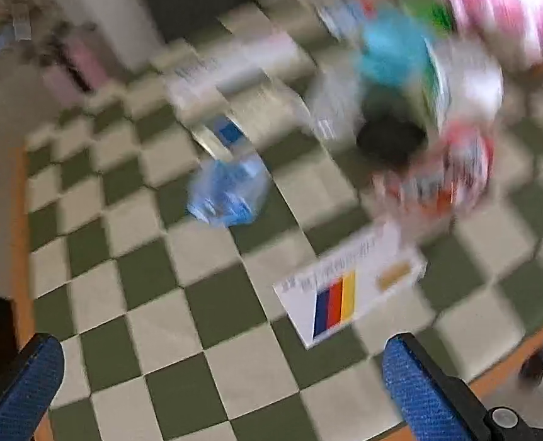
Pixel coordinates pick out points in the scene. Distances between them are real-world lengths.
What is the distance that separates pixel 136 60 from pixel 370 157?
1.260m

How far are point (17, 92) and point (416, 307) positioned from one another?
269.0cm

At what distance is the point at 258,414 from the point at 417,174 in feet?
0.987

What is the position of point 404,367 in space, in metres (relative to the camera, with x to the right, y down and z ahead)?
(0.042, 0.044, 0.107)

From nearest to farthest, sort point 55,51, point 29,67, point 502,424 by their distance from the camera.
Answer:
point 502,424
point 55,51
point 29,67

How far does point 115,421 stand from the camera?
342 millimetres

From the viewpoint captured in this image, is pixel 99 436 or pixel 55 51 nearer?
pixel 99 436

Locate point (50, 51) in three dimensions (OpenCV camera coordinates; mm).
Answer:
(-865, -687, 1244)

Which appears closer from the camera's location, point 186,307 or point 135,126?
point 186,307

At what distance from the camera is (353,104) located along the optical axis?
47.9 cm

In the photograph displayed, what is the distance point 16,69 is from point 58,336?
2794mm

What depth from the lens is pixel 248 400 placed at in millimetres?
336

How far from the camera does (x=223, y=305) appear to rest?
38.7 centimetres

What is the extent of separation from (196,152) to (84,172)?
18.4 cm

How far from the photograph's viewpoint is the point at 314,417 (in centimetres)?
31.8

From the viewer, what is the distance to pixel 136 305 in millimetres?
403

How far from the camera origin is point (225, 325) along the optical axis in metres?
0.376

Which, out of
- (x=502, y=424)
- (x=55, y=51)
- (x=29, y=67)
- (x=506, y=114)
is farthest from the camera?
(x=29, y=67)

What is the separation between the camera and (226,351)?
0.363 metres

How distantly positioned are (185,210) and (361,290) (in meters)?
0.225

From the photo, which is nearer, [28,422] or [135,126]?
[28,422]

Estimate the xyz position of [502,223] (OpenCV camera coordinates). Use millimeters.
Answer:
(254, 3, 367)

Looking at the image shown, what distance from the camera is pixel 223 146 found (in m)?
0.485
